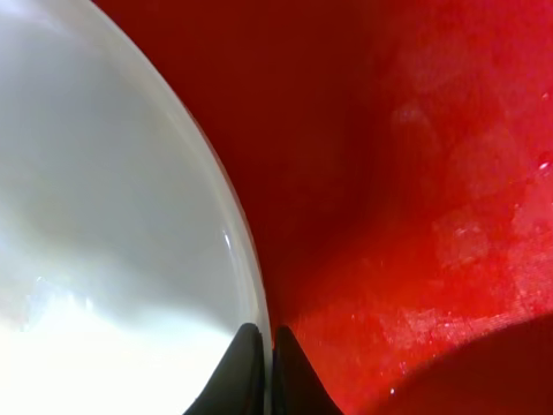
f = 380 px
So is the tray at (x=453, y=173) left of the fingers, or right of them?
Looks like right.
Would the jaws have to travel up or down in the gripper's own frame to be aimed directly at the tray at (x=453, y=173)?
The gripper should go up.
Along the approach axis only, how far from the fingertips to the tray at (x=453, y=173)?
Something like 0.3in.
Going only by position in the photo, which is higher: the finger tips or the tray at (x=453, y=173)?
The tray at (x=453, y=173) is higher in the photo.
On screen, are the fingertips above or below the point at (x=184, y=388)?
In the image, the fingertips are above the point at (x=184, y=388).
